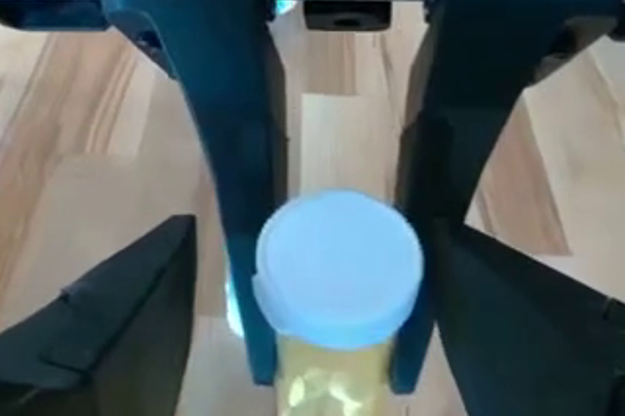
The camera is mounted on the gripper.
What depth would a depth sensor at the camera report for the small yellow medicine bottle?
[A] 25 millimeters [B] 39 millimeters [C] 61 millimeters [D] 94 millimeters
[D]
